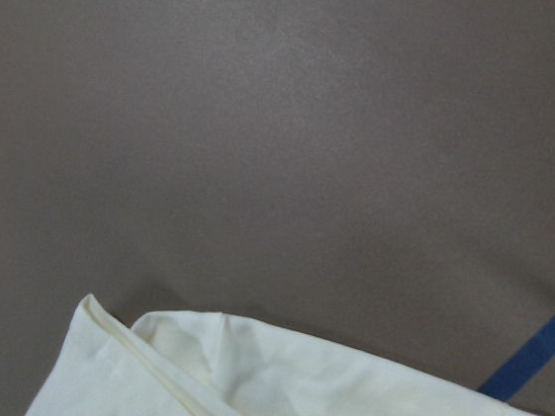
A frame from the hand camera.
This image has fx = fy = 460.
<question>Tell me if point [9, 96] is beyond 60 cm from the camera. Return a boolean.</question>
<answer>False</answer>
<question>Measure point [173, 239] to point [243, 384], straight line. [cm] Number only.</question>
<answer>7.0</answer>
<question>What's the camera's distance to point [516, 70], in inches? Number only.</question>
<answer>7.4</answer>
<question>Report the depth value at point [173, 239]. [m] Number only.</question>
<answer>0.207</answer>
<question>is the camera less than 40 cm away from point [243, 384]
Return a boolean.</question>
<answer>True</answer>
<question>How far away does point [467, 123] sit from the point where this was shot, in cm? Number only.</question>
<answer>18.9</answer>
